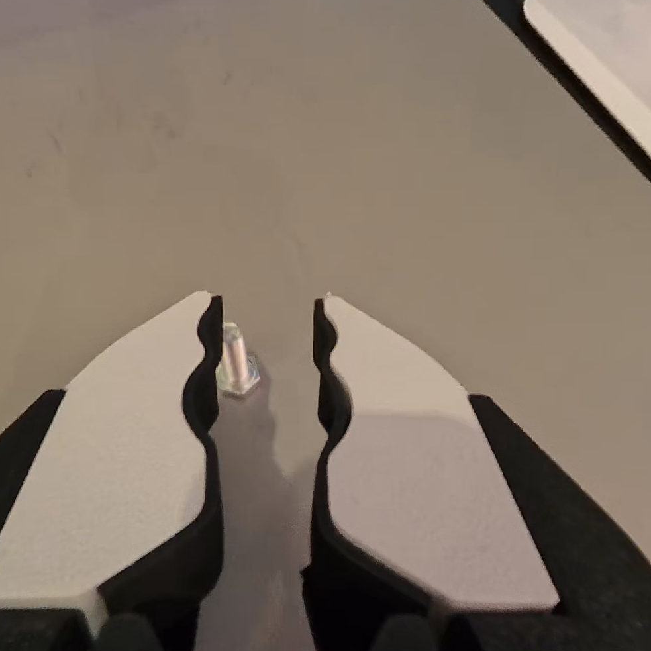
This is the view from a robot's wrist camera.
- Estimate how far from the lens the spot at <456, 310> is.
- 232 mm.
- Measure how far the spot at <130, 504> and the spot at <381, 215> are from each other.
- 207 mm.
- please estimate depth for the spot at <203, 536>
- 68 mm.
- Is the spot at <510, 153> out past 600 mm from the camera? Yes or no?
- No.
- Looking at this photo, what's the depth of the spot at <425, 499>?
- 75 mm.
